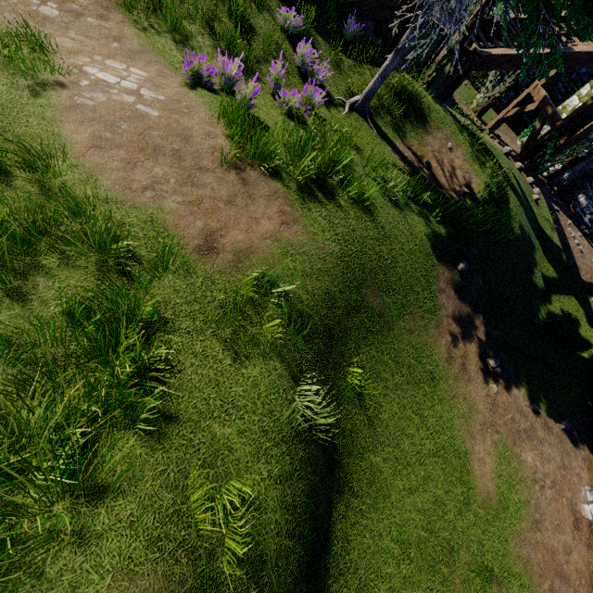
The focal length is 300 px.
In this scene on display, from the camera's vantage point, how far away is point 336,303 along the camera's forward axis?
5016 millimetres

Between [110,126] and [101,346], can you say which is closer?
[101,346]

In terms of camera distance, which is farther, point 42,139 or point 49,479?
point 42,139

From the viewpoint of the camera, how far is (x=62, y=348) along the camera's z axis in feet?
9.52

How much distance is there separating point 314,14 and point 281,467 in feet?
34.2

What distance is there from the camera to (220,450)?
3041mm

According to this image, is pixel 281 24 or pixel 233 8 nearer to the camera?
pixel 233 8

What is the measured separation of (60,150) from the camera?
3873 millimetres

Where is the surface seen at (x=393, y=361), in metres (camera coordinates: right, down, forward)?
(1.87, 1.26, 5.71)

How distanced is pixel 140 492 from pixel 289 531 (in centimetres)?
166

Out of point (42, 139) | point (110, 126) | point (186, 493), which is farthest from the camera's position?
point (110, 126)

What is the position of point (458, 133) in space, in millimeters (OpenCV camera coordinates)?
(5249, -5279, 9625)

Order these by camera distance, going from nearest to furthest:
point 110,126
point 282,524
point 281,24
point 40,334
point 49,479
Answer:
1. point 49,479
2. point 40,334
3. point 282,524
4. point 110,126
5. point 281,24

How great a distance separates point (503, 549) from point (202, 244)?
23.6 feet

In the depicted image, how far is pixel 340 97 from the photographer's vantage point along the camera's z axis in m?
8.09

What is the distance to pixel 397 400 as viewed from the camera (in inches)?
217

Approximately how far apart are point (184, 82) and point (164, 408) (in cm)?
606

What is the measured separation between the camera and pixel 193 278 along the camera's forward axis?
3770 millimetres

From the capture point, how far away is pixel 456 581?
15.2ft

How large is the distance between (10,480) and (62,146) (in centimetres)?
387

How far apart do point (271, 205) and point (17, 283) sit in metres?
3.36

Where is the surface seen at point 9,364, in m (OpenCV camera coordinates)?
(-2.58, 0.61, 2.66)

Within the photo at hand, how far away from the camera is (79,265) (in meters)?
3.16
